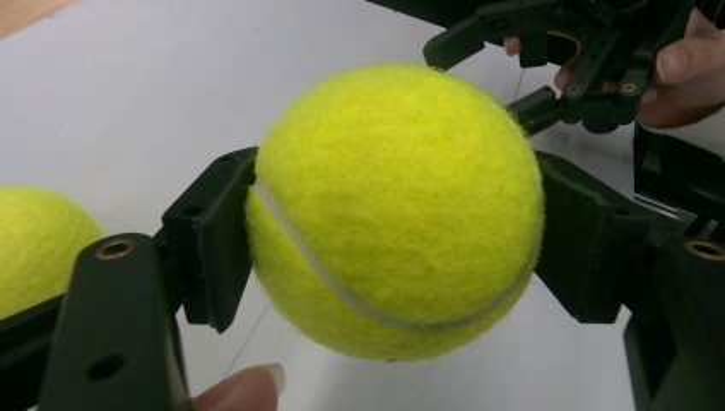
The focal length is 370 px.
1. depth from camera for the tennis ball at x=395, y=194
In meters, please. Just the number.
0.071
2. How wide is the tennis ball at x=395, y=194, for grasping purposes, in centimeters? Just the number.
6.8
